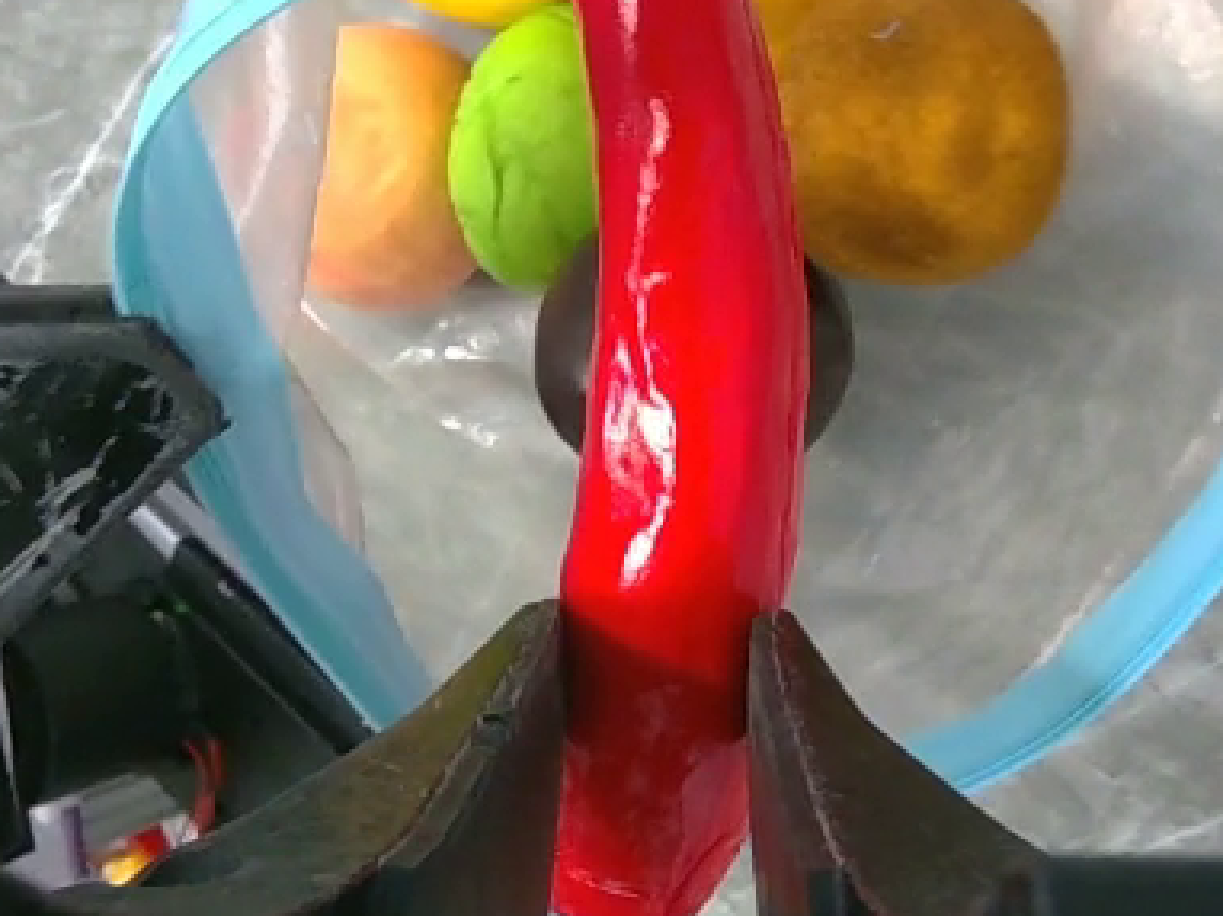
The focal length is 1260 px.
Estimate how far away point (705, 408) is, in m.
0.130
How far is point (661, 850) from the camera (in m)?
0.149
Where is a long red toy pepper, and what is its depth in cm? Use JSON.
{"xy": [699, 363], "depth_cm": 12.9}
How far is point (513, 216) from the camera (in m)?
0.276
